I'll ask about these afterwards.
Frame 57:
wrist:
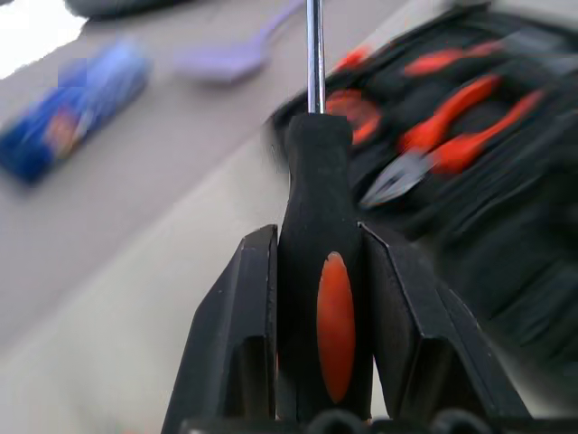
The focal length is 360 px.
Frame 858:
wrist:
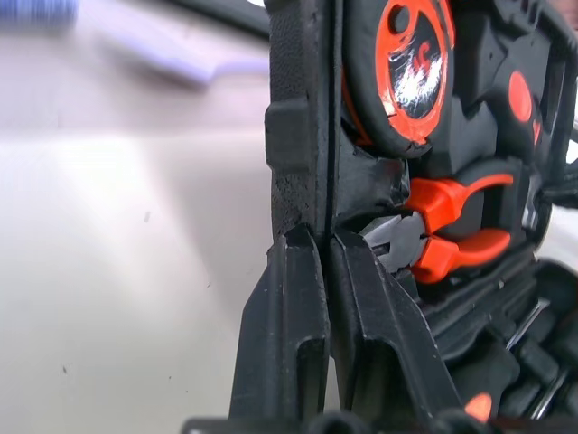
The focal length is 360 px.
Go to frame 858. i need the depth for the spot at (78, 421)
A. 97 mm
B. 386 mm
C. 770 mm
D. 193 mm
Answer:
A
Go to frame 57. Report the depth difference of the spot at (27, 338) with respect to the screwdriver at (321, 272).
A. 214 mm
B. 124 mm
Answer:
B
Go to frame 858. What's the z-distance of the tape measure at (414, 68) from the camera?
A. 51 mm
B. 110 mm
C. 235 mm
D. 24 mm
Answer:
B
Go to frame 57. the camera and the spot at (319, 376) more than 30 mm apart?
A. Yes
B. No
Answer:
A
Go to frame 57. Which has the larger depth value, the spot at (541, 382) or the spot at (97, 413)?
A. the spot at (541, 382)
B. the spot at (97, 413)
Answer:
B
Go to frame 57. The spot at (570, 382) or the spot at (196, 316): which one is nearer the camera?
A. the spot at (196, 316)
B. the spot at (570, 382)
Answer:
A
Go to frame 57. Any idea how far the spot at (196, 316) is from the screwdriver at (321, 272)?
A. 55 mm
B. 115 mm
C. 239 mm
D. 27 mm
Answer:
D
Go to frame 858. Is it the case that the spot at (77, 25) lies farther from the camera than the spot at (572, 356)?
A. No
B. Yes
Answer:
B
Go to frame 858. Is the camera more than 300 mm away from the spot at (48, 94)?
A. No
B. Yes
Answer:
A
